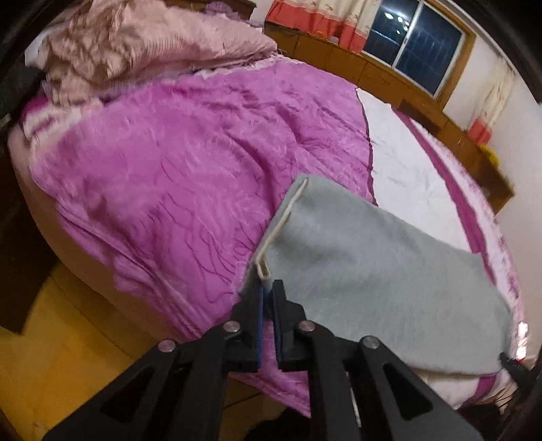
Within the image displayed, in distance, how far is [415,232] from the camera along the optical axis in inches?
7.55

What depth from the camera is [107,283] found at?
14.0 centimetres

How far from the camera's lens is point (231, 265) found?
0.129 meters

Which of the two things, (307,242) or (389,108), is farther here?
(389,108)

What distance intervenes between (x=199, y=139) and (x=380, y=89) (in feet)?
7.703

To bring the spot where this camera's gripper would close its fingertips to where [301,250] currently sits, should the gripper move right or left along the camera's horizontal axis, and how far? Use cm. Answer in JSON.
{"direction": "right", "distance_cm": 2.8}

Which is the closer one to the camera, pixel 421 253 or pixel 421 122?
pixel 421 253

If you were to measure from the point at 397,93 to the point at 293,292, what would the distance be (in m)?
2.474

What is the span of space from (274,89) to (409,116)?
2195 mm

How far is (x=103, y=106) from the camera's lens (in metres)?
0.202

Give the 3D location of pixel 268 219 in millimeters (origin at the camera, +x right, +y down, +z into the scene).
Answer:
(5, -9, 164)

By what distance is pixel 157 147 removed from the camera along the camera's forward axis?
172mm

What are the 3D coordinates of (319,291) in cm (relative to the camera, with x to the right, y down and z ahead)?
(3.9, 4.0, 13.1)

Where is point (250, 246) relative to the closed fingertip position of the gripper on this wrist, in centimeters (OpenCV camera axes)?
(-0.8, -2.4, 1.4)

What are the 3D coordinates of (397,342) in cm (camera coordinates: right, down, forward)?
(10.7, 8.7, 12.2)

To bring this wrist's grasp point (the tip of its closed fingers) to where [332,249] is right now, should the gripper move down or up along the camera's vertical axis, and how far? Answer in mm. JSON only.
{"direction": "up", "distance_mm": 22}

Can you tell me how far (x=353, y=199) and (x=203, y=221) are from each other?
140 millimetres

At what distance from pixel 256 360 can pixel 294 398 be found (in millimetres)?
84

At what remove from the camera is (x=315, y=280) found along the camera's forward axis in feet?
0.440

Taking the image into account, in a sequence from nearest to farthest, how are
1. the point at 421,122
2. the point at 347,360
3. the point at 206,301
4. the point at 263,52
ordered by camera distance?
the point at 347,360 < the point at 206,301 < the point at 263,52 < the point at 421,122

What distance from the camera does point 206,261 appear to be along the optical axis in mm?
121

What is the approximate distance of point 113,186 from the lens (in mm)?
126

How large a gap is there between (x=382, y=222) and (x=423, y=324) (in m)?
0.110

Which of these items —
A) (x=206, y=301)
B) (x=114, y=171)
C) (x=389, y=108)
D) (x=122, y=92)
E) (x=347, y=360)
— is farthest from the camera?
(x=389, y=108)

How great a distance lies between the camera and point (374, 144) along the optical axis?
0.381m

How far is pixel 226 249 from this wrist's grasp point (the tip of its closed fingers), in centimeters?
3.3
